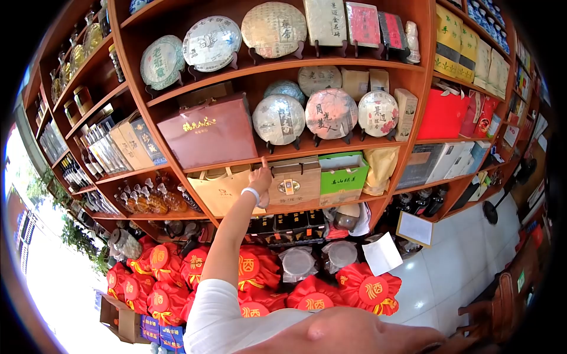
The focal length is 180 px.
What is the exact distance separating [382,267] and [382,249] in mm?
126

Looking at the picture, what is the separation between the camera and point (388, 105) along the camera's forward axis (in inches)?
21.13

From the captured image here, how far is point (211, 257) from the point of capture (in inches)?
12.17

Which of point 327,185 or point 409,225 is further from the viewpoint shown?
point 409,225

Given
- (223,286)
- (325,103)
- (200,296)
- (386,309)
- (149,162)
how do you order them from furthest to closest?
1. (386,309)
2. (149,162)
3. (325,103)
4. (223,286)
5. (200,296)

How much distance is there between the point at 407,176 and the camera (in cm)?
76.6

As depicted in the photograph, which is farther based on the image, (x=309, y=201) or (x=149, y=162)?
(x=309, y=201)

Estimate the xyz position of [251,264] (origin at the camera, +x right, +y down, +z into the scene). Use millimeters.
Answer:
(-191, 546, 1016)

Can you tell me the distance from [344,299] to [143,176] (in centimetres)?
146.4

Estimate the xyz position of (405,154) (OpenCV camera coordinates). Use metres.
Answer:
(0.536, -0.097, 0.654)

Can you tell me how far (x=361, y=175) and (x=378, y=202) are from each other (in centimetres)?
36.2

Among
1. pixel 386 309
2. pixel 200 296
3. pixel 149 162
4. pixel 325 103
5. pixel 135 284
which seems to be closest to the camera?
pixel 200 296

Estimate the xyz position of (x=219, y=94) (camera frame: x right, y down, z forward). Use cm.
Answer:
(-24.0, -31.5, 61.4)

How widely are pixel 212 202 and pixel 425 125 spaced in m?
0.996

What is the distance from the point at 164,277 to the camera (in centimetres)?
96.2

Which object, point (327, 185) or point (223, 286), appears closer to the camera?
point (223, 286)

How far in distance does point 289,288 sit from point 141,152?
1138mm

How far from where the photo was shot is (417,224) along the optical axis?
101.3 cm

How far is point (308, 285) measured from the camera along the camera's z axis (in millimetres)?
916

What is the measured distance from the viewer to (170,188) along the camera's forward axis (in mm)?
1020

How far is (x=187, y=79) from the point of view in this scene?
449 mm

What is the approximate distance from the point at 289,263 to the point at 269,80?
1.028m

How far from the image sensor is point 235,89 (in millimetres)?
608
